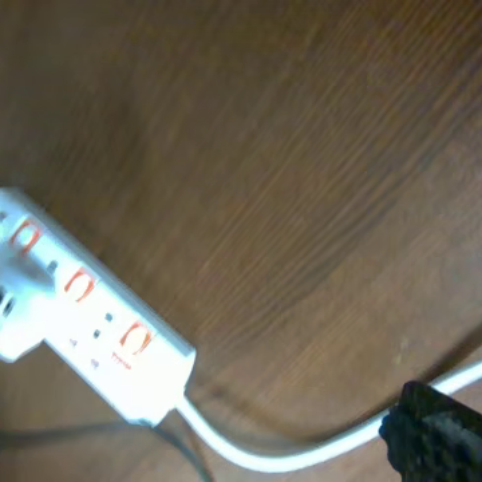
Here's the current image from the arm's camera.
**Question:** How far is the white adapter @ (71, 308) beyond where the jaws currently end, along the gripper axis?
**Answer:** About 18.4 centimetres.

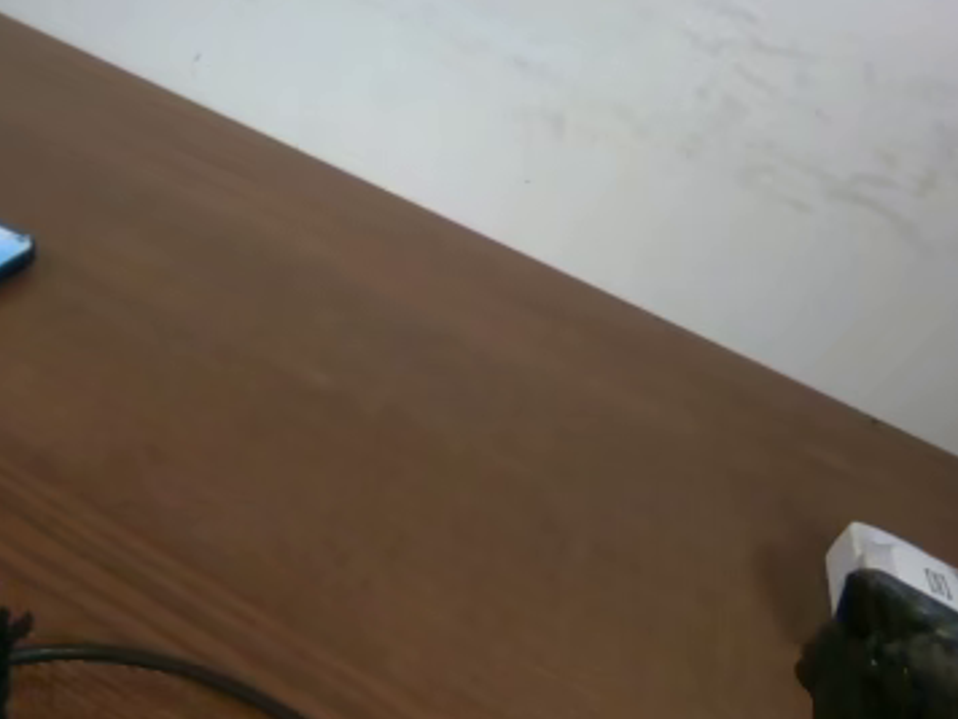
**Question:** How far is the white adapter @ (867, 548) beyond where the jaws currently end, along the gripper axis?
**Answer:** About 23.3 centimetres.

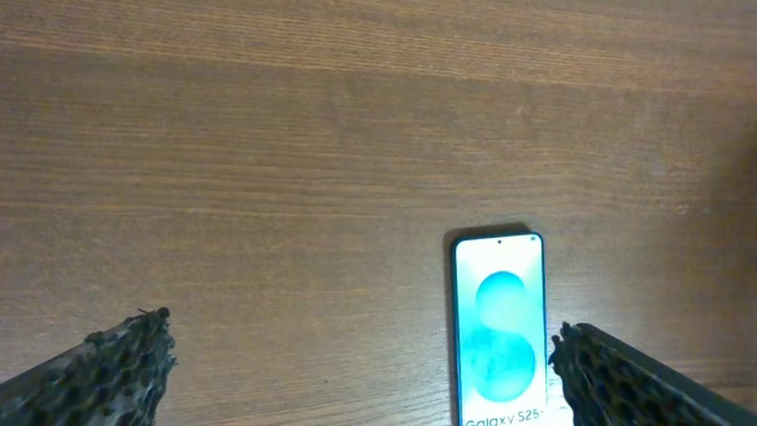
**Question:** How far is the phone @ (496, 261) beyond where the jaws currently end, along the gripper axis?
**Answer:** About 19.5 centimetres.

